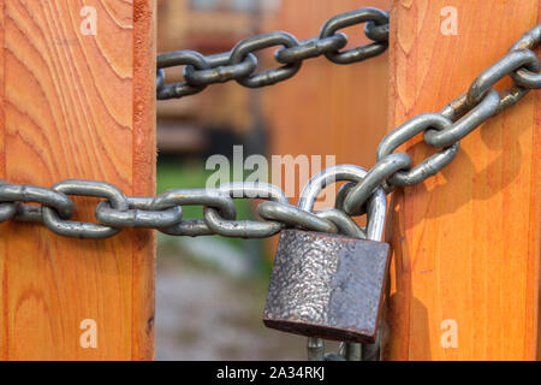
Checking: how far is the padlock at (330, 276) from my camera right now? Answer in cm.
Approx. 51.9 cm.

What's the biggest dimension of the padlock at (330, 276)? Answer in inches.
Approx. 3.6 in.

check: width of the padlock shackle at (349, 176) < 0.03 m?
No.

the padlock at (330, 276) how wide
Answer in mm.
Approx. 60 mm.

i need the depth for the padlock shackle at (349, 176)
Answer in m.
Approx. 0.540 m.

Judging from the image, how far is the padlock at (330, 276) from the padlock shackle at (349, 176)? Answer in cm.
Approx. 5.9 cm.

